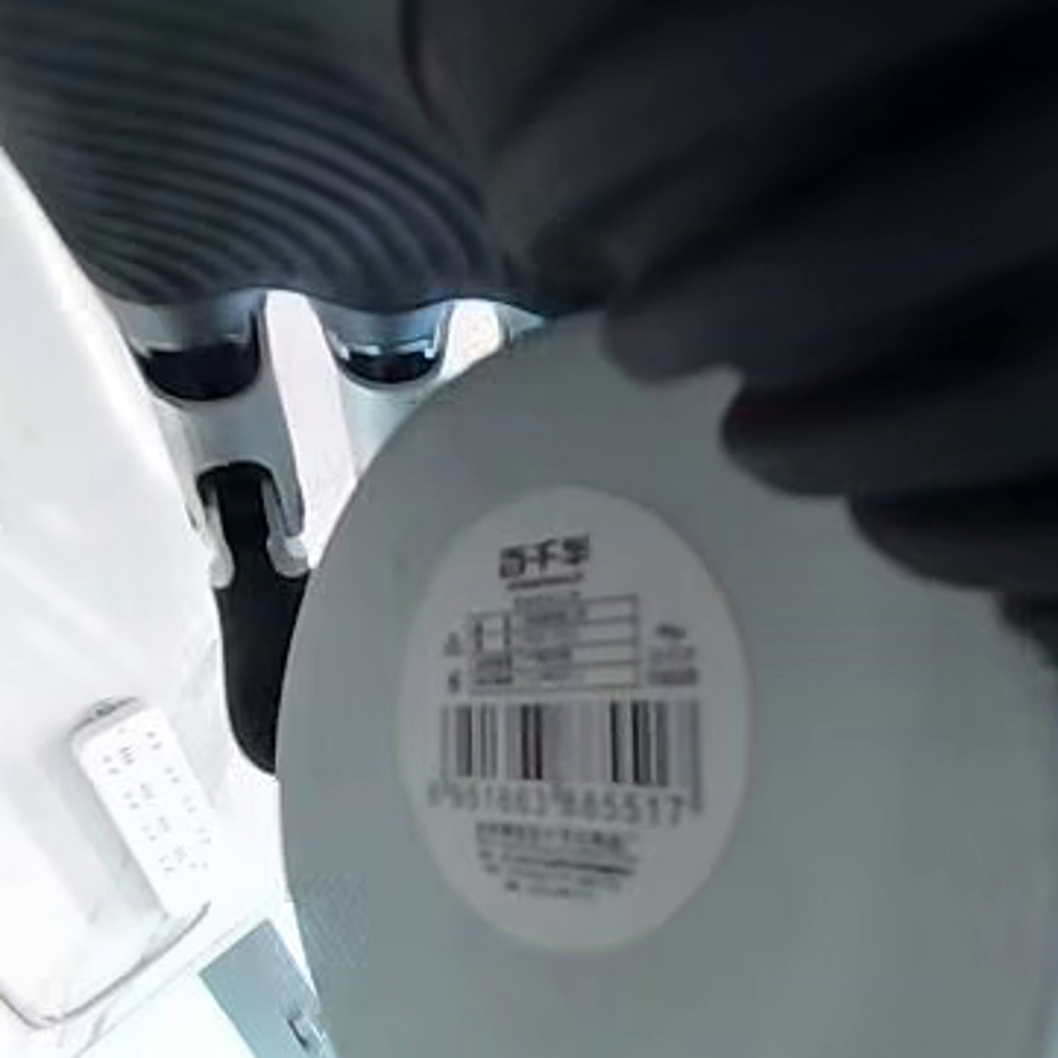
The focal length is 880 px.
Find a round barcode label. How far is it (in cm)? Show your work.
Position in the image: (572, 678)
Edges: (561, 947), (587, 490)
Span in pixels = √((587 − 561)² + (947 − 490)²) = 458 px
Actual span ≈ 4.7 cm
Distance from the camera = focal length × actual span ÷ span in pixels = 880 × 4.7 ÷ 458 = 9.0 cm
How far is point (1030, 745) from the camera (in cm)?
7.1
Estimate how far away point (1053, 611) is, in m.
0.066
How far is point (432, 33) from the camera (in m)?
0.060
